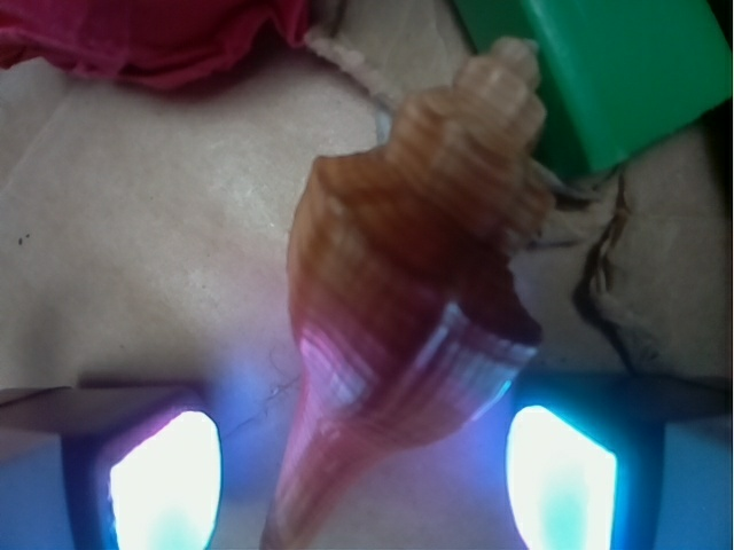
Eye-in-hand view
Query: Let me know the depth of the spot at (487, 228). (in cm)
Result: It's 4 cm away.
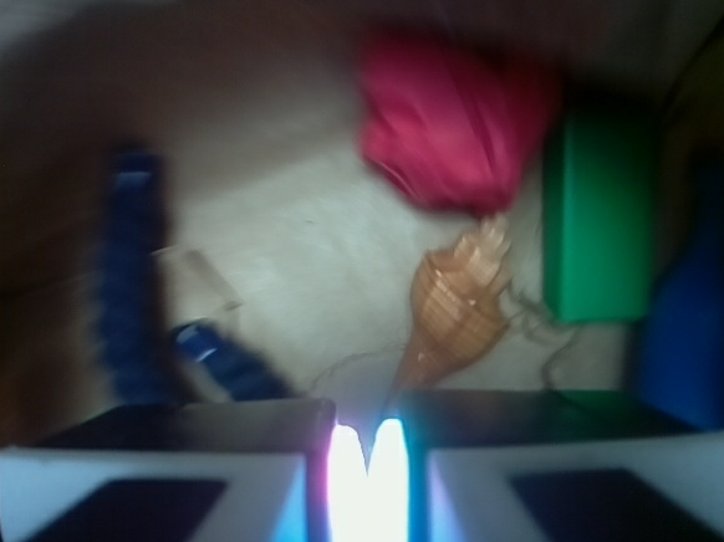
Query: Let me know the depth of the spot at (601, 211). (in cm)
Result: It's 12 cm away.
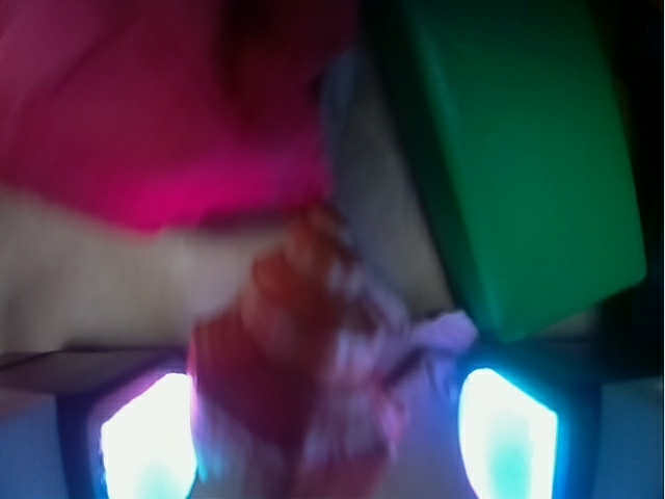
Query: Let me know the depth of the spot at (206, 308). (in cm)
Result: It's 6 cm away.
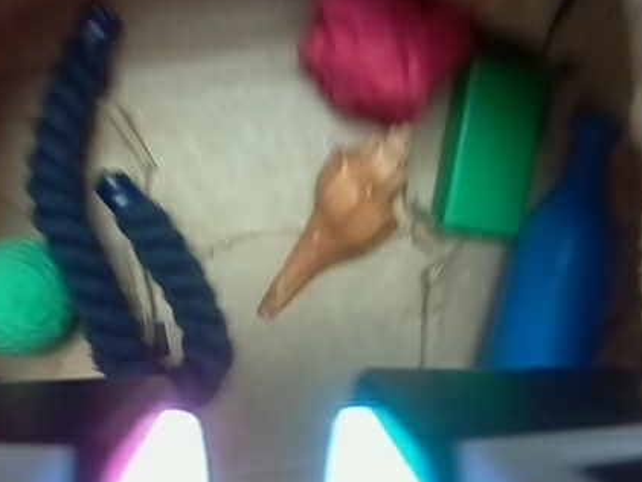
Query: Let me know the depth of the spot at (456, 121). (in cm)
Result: It's 19 cm away.
